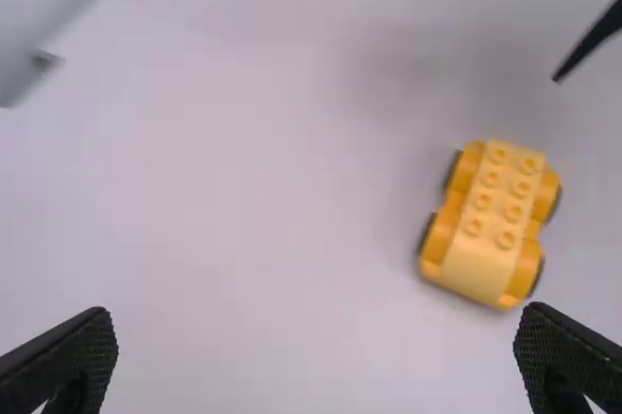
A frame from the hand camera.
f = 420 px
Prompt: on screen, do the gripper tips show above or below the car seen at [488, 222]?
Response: below

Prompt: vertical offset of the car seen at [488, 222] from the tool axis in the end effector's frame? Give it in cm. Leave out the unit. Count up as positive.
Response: -4.2

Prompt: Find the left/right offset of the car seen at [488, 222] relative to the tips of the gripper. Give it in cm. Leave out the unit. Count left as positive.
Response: -8.8

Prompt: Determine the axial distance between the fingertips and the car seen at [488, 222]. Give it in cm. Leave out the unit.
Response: 11.0

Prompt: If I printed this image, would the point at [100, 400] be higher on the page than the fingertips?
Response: no

